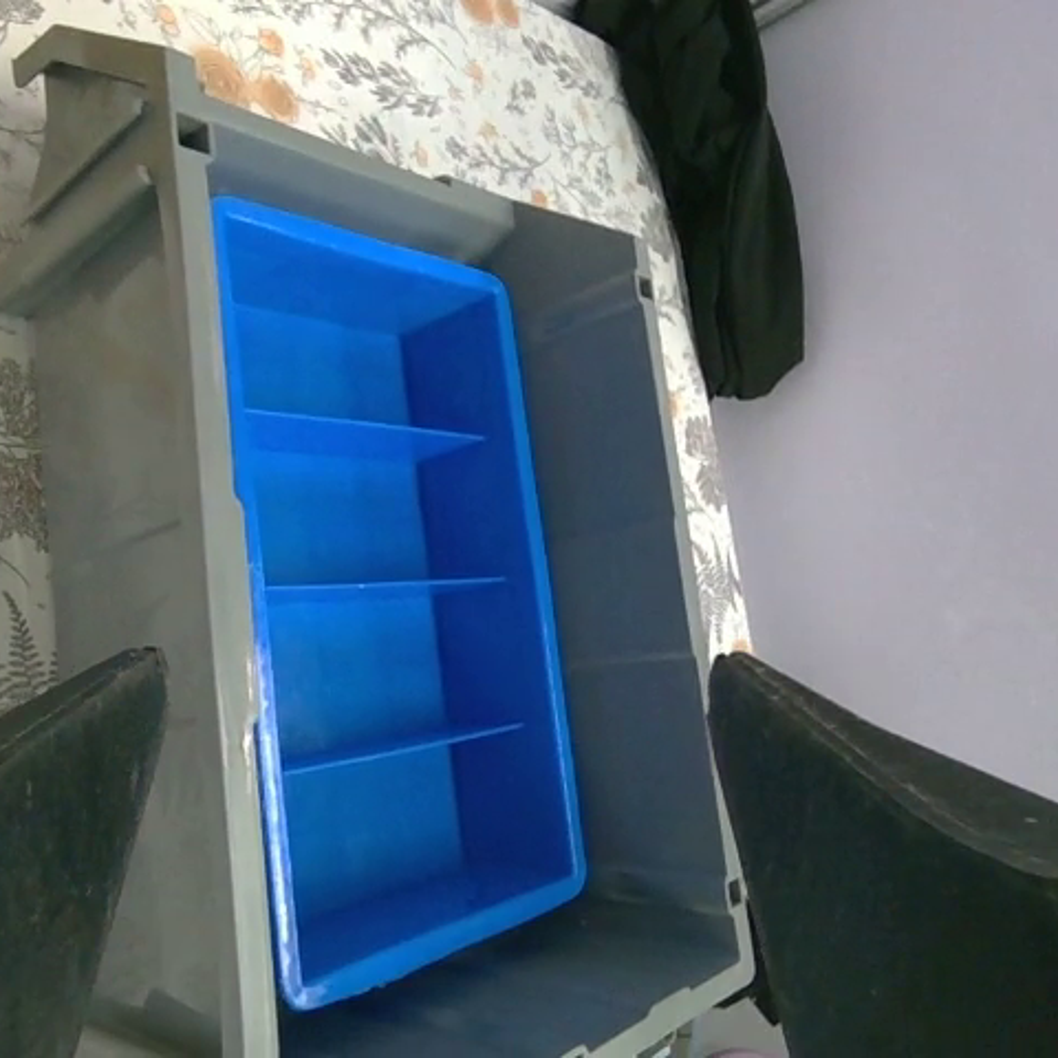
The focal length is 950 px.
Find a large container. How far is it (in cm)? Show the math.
Location: (587, 981)
Edges: (54, 585), (678, 495)
Span in the image = √((678 - 54)² + (585 - 495)²) = 630 px
Physical span ≈ 30.7 cm
Distance = focal length · physical span / span in the image = 950 · 30.7 / 630 = 46.3 cm
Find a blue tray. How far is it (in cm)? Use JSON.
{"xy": [424, 843], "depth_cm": 54.4}
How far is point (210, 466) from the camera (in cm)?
30.7
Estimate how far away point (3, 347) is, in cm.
43.0
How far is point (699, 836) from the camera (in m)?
0.481
